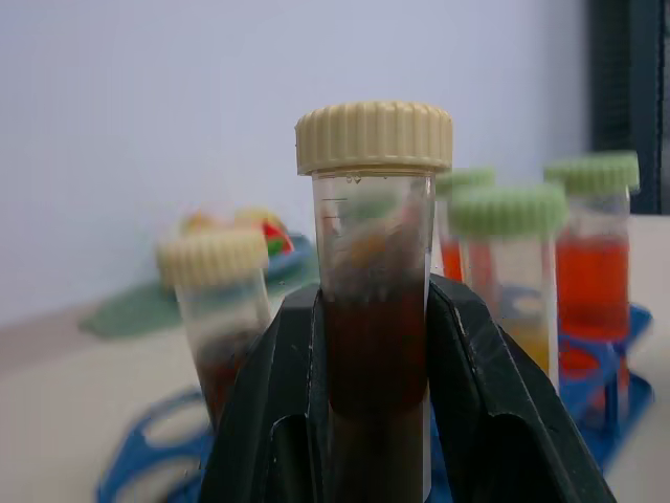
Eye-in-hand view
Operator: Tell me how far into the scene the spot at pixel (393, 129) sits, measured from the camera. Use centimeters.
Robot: ~7.3 centimeters
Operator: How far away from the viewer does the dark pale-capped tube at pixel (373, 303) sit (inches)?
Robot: ~3.2 inches
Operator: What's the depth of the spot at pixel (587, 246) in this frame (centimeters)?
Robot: ~18.1 centimeters
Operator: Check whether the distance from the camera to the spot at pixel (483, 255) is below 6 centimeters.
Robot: No
